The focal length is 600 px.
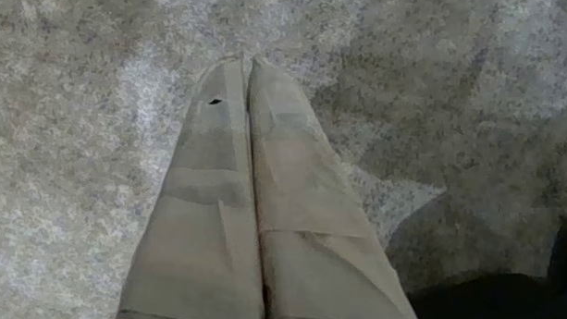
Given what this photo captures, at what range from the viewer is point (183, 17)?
442 millimetres

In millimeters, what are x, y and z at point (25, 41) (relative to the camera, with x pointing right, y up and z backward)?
(-200, 92, -434)

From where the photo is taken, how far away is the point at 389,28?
462 millimetres

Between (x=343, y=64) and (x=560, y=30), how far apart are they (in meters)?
0.162

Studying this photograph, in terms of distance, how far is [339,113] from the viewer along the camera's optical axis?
483 millimetres

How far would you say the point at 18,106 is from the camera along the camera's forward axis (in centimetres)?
45.3

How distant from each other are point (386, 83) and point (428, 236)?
140 millimetres

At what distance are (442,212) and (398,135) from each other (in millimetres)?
80

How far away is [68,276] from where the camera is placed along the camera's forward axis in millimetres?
514

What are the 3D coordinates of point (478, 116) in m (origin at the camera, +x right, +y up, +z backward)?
(0.150, 0.035, -0.497)

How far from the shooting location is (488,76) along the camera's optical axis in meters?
0.485

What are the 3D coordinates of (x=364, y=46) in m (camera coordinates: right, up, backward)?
(0.060, 0.087, -0.466)

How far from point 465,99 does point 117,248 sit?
31.0 centimetres

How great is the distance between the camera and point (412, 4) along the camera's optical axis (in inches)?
18.00

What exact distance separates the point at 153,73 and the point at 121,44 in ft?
0.108

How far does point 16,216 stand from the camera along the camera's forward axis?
48.8cm

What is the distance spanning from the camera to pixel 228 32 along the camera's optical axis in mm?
450

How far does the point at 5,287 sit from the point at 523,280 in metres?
0.444
